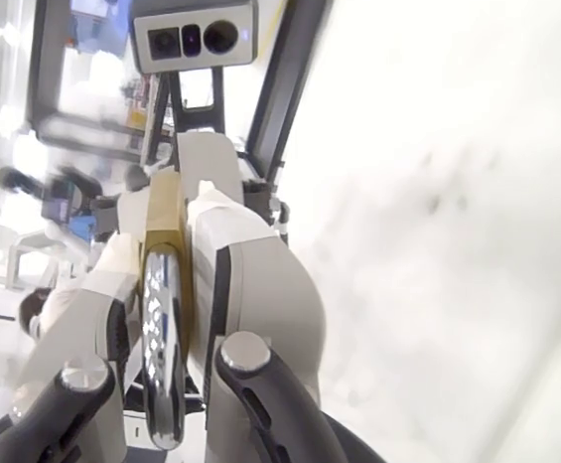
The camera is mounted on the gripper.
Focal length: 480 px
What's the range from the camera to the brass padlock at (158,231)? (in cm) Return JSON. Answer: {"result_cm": 11.8}
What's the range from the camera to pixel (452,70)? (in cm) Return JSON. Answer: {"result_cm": 32.9}
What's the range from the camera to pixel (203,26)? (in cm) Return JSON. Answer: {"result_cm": 24.3}
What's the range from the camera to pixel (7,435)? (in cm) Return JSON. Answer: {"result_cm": 6.7}
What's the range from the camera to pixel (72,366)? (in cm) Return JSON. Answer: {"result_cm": 8.2}
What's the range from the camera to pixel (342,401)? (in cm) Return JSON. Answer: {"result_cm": 36.9}
